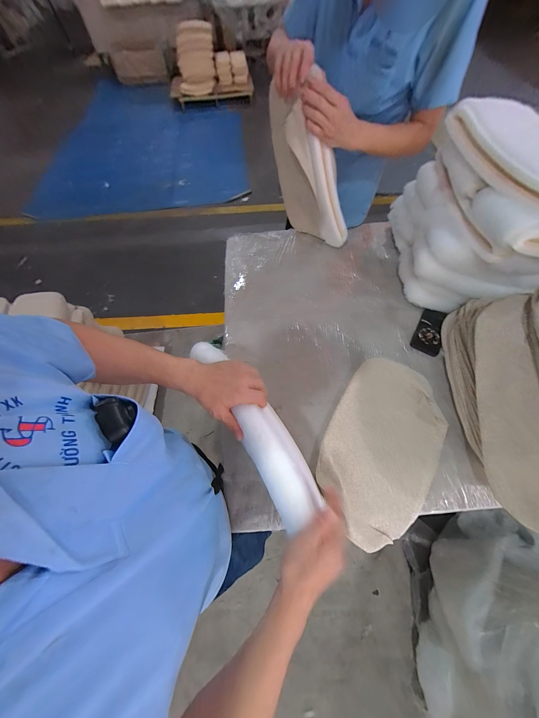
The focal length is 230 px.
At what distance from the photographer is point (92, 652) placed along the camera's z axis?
15.2 cm

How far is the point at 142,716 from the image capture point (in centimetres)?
16.4

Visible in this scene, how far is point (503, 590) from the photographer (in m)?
0.78

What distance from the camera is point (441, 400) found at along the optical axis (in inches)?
24.84

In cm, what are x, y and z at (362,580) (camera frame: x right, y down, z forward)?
(41.1, 98.4, 103.1)

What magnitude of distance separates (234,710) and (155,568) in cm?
20.5

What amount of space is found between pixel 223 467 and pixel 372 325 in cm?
61.0

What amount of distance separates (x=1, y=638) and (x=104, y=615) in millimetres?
58

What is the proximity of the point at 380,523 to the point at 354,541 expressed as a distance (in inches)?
3.21

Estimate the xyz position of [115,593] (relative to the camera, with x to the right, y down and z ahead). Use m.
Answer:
(-0.117, 0.178, 0.176)

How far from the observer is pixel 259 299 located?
82.6 centimetres

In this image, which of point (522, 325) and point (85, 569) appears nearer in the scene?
point (85, 569)

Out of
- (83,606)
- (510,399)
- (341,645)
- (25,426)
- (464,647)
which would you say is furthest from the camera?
(341,645)

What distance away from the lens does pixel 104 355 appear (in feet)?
1.22

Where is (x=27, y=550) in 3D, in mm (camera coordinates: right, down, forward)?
(-144, 114, 138)

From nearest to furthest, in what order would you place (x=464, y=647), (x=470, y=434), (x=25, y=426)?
1. (x=25, y=426)
2. (x=470, y=434)
3. (x=464, y=647)

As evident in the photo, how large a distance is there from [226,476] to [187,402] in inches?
35.46

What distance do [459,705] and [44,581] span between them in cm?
138.8

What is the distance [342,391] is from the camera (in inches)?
25.40

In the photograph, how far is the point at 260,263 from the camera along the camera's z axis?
0.89 m

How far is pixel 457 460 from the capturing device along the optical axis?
21.88 inches

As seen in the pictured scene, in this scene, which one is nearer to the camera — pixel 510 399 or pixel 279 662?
pixel 279 662
